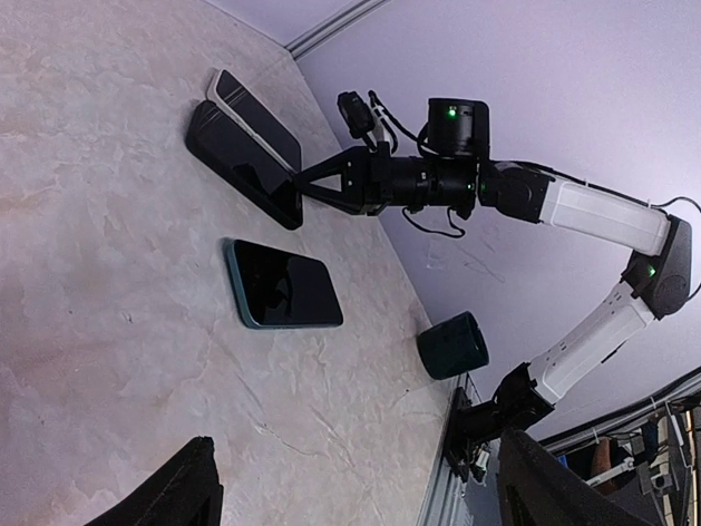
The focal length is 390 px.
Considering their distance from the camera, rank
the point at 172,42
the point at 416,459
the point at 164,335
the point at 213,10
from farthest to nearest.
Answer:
1. the point at 213,10
2. the point at 416,459
3. the point at 172,42
4. the point at 164,335

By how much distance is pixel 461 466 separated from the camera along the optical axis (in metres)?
0.49

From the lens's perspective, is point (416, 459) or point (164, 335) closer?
point (164, 335)

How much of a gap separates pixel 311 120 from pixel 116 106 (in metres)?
0.41

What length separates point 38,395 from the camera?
127mm

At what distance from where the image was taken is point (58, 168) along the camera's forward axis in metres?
0.18

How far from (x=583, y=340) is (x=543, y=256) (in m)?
0.25

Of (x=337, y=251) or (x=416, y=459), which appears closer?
(x=416, y=459)

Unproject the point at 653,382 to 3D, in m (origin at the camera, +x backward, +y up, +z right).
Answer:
(-0.633, -0.254, 0.640)

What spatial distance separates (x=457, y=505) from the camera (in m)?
0.44

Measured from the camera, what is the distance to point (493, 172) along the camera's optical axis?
0.42 meters

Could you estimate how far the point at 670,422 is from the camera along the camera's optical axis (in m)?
0.57

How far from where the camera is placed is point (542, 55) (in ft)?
2.01

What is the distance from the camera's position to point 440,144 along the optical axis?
0.42 metres

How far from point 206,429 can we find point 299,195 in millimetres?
282

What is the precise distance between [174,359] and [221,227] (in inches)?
4.89

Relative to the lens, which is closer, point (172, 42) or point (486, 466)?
point (172, 42)

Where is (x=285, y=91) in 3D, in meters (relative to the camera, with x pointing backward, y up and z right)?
(-0.575, 0.269, -0.102)

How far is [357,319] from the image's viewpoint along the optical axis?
1.453 ft

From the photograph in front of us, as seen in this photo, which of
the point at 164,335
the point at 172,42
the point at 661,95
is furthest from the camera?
the point at 661,95

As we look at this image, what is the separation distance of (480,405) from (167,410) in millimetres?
497

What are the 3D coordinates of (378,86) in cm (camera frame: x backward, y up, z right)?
(-73.6, 35.4, 5.5)

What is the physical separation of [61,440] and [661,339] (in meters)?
0.91
